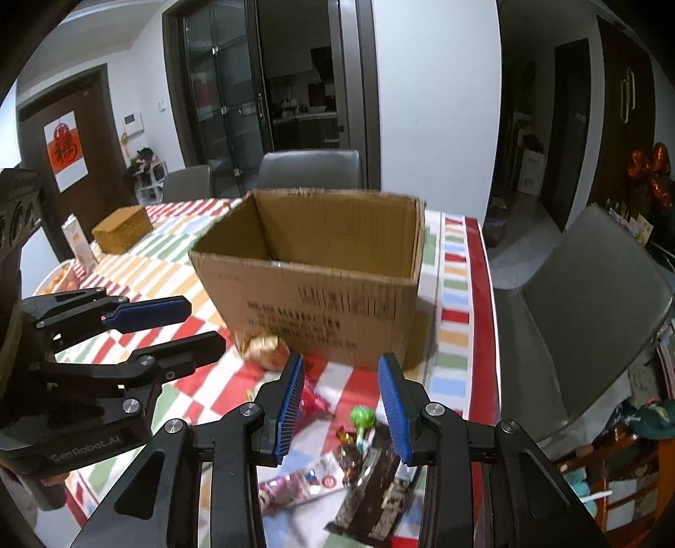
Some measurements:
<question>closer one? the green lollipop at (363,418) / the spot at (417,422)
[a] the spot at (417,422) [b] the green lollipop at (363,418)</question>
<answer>a</answer>
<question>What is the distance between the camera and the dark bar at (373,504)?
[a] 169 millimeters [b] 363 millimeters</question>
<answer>a</answer>
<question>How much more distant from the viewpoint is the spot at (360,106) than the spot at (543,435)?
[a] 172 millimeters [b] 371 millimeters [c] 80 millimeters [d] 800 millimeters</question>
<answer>d</answer>
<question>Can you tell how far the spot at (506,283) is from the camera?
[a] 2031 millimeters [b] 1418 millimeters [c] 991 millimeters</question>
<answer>b</answer>
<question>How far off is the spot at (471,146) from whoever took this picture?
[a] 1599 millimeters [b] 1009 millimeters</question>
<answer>b</answer>
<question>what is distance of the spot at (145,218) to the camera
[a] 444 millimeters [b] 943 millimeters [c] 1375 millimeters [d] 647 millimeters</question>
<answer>d</answer>
